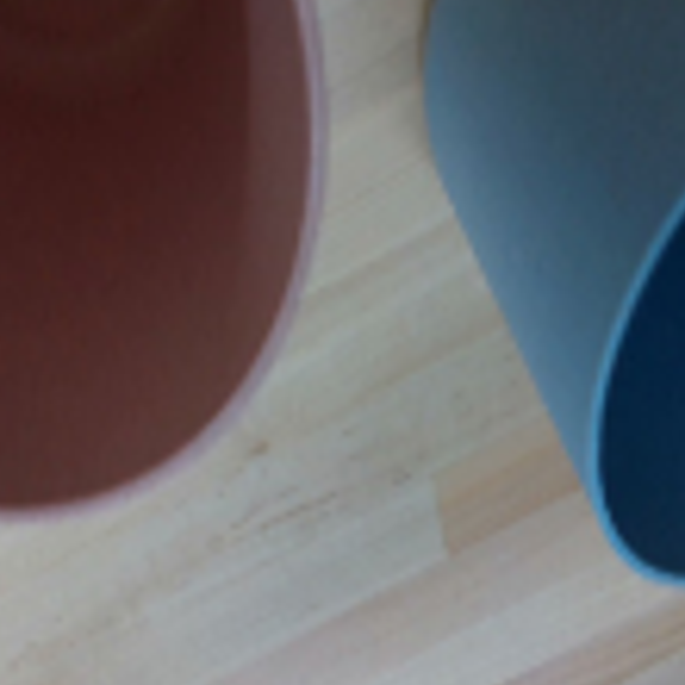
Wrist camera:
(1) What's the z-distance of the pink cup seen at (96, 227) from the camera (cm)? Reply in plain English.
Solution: The camera is separated from the pink cup seen at (96, 227) by 14.2cm.
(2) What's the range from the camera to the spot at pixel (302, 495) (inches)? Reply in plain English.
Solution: In camera coordinates, the spot at pixel (302, 495) has a depth of 10.4in.
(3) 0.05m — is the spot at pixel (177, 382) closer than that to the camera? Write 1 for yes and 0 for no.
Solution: 0
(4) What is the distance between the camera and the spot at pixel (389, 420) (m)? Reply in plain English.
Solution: In camera coordinates, the spot at pixel (389, 420) has a depth of 0.260m.
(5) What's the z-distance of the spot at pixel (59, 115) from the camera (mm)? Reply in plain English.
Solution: The spot at pixel (59, 115) is at a depth of 169mm.
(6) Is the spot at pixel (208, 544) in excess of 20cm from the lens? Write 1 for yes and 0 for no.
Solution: 1
